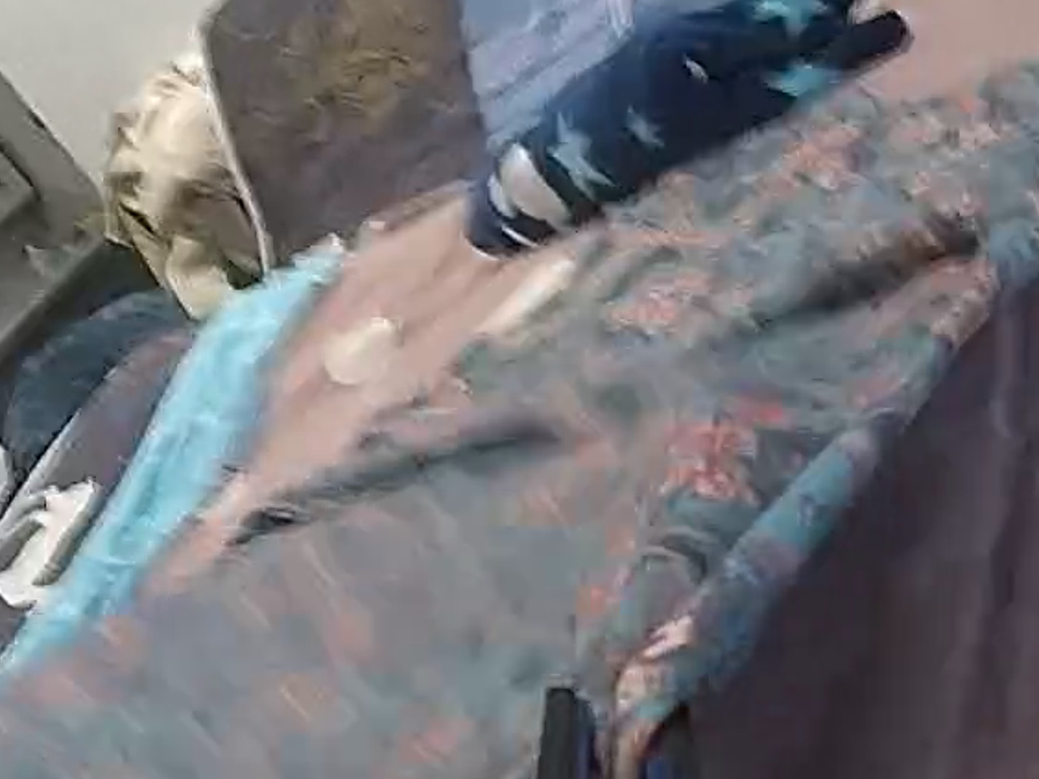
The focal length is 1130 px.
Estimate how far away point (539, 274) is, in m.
0.77
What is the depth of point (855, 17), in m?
0.76
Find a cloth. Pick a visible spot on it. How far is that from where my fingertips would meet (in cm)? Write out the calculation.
Where the fingertips would meet: pixel (616, 742), depth: about 12.9 cm
Cloth: pixel (681, 85), depth: about 64.3 cm
Forward = object depth - fingertip depth = 64.3 - 12.9 = 51.4 cm
Right of the fingertips: about 4.3 cm
Down from the fingertips: about -23.9 cm
Distance = sqrt(forward^2 + right^2 + down^2) = sqrt(51.4^2 + 4.3^2 + (-23.9)^2) = 56.8 cm
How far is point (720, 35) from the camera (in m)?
0.65
